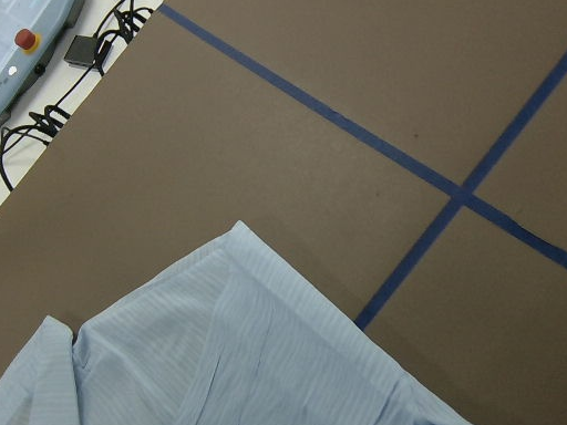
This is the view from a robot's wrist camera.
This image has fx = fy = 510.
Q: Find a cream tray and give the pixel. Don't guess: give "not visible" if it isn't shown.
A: not visible
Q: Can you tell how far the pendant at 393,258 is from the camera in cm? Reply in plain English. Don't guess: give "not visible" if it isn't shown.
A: not visible
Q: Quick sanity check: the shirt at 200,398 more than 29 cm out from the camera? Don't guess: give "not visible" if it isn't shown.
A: Yep.
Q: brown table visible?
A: Yep.
